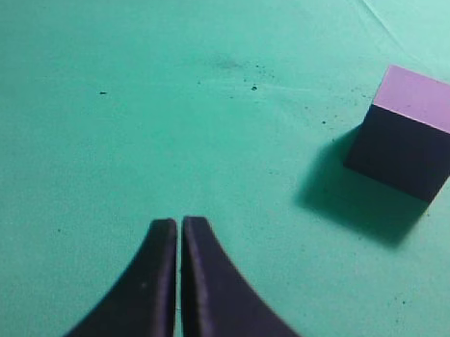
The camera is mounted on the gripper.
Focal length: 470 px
Q1. How far does the cube block at (414,131) sit to either side of the jaws in centimeters? Roughly is fine.
A1. right 15

Q2. How much does the wrist need to advance for the fingertips to be even with the cube block at (414,131) in centimeters? Roughly is fine. Leave out the unit.
A2. 19

